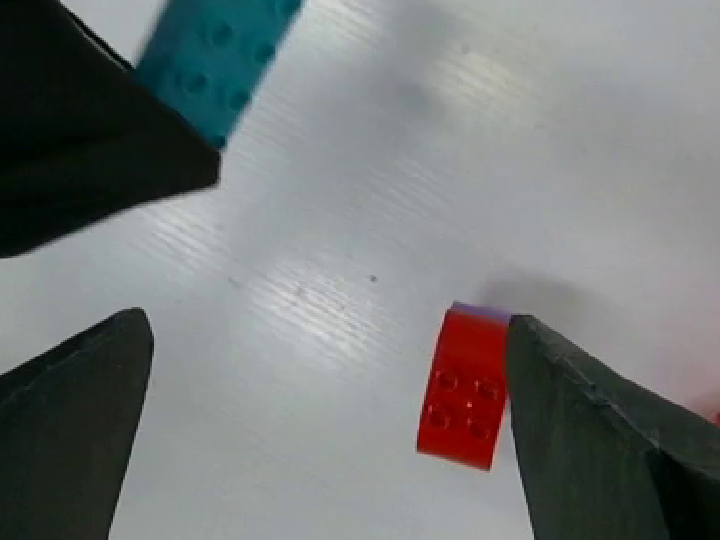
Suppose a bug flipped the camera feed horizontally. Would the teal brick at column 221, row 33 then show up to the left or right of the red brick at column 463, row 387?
Right.

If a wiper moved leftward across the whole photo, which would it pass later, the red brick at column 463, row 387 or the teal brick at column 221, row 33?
The teal brick.

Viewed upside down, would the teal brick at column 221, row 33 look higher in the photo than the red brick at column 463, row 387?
No.

